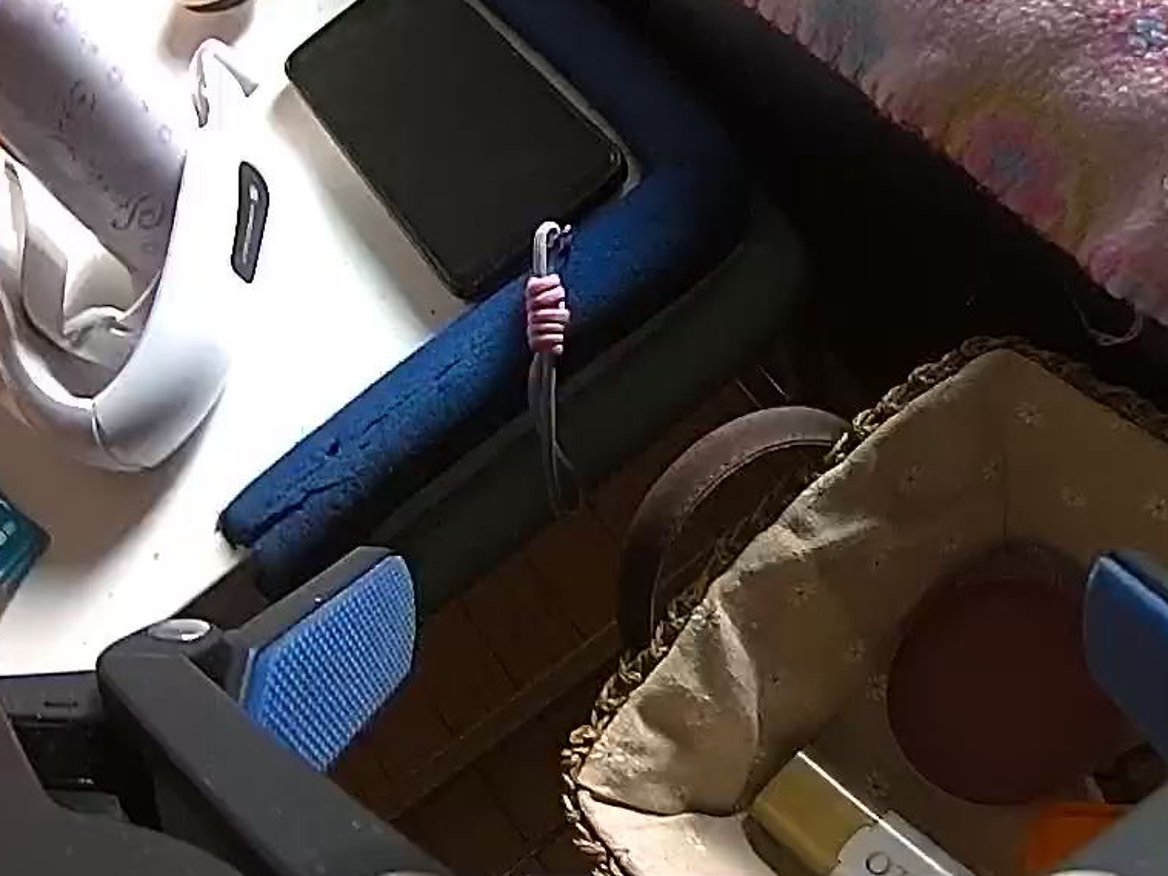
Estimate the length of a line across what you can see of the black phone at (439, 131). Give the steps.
Actual size ~ 7.7 cm
Endpoints: (369, 188), (534, 57)
Size in the image = sqrt((534 - 369)**2 + (188 - 57)**2) = 211 px
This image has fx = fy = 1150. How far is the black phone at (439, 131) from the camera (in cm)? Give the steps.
Distance = focal length * actual size / size in the image = 1150 * 7.7 / 211 = 42.0 cm
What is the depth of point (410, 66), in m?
0.421
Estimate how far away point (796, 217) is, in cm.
41.9
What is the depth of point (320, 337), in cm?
37.8
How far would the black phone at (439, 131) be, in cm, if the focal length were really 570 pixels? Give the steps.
Distance = focal length * actual size / size in the image = 570 * 7.7 / 211 = 20.8 cm
